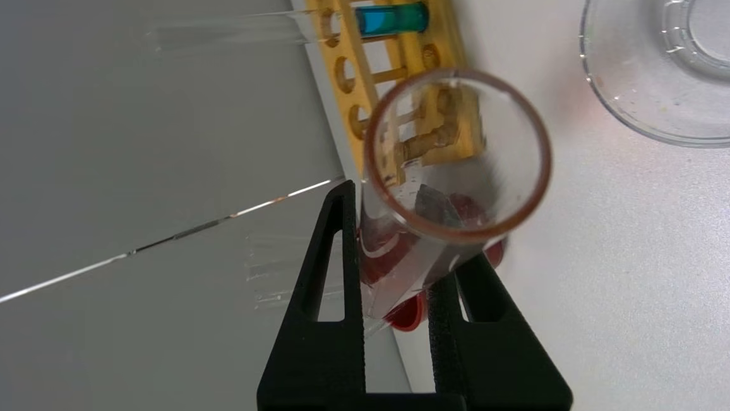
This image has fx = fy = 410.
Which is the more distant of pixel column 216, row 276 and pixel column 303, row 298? Pixel column 216, row 276 lies farther out.
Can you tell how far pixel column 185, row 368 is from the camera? That's 39.7 centimetres.
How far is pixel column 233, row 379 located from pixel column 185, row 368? approx 5.2 centimetres
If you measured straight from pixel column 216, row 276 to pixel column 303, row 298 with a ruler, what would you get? About 35.8 centimetres, straight-line.
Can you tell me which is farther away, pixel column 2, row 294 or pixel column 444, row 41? It would be pixel column 2, row 294.
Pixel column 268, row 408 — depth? It's 6.7 centimetres away.
